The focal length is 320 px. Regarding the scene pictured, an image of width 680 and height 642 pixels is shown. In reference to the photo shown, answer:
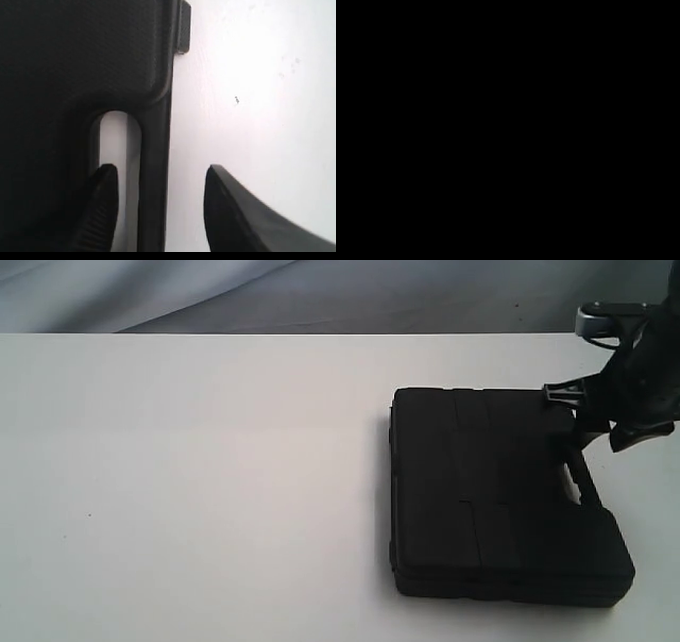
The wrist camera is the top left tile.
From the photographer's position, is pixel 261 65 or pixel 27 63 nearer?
pixel 27 63

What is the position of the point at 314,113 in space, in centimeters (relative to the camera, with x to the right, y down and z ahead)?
(8.7, -0.8, 19.1)

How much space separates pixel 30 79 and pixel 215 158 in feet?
0.374

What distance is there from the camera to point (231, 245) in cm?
8.7

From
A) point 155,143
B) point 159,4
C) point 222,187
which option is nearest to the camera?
point 222,187

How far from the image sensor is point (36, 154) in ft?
0.446

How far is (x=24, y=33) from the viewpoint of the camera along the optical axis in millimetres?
128

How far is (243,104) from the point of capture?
190 millimetres

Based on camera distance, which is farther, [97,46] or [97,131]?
[97,131]

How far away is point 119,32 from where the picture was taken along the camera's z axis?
130 mm

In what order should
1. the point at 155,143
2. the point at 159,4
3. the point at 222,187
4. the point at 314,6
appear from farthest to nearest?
the point at 314,6 > the point at 155,143 > the point at 159,4 > the point at 222,187

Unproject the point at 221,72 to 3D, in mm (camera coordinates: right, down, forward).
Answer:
(32, -31, 187)

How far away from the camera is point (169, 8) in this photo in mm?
132

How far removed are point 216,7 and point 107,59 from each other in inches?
3.29

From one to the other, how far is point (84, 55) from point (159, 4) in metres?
0.038

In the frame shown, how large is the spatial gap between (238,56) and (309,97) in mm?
49

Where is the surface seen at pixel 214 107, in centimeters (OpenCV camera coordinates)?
(2.7, -1.1, 19.0)

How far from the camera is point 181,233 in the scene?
0.201 meters

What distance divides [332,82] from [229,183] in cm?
12.5

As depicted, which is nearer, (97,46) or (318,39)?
(97,46)

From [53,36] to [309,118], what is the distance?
14.9cm

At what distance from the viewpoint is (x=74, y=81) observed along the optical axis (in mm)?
132

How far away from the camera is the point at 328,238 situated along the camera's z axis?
203 mm
